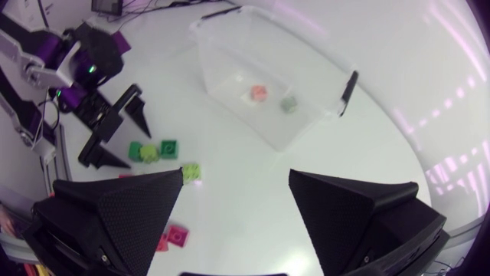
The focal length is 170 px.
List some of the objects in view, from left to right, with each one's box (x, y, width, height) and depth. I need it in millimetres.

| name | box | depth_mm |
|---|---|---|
| lime green toy block | [129, 141, 13, 22] | 287 |
| lime green toy block | [139, 145, 20, 18] | 288 |
| red toy block | [156, 234, 12, 17] | 220 |
| lime green toy block | [160, 140, 18, 19] | 315 |
| red toy block | [167, 225, 22, 23] | 236 |
| lime green toy block | [182, 163, 19, 19] | 293 |
| clear plastic bin | [190, 6, 160, 145] | 212 |
| red toy block | [251, 85, 16, 16] | 260 |

